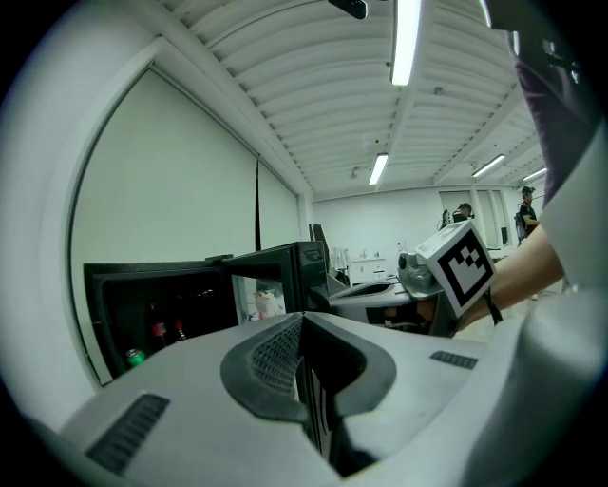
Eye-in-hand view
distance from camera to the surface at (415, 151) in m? 2.39
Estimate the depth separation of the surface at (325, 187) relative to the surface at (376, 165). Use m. 1.81
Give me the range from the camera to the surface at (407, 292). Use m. 0.13
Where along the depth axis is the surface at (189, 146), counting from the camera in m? 0.92
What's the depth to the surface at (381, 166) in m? 2.41
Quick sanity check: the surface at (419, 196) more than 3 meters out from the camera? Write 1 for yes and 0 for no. 1
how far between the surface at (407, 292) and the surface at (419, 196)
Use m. 5.34
